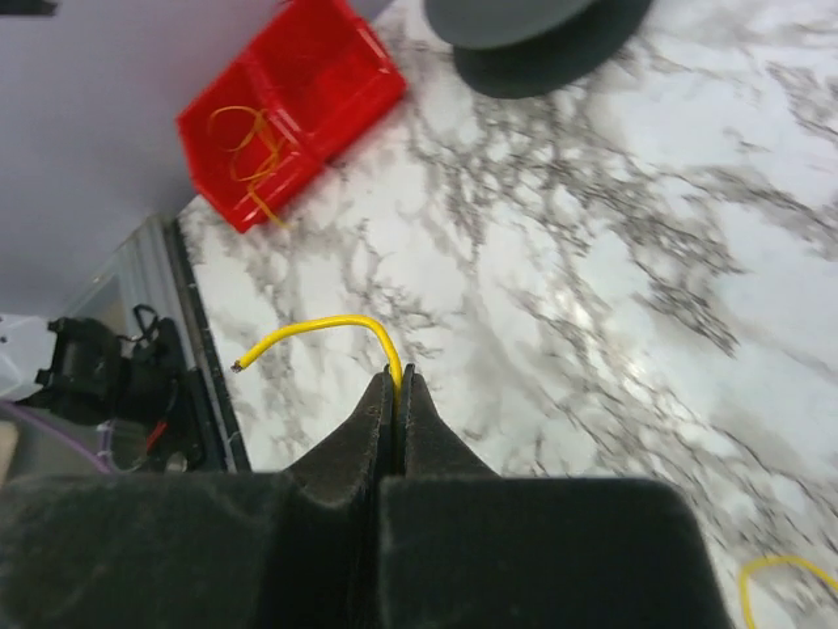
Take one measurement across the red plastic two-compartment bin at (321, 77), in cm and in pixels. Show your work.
True span ≈ 24.2 cm
Edge pixels: (198, 190), (369, 28)
Span in pixels = √((369 − 198)² + (190 − 28)²) = 236 px
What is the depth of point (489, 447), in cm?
37.8
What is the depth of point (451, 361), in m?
0.418
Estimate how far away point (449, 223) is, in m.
0.464
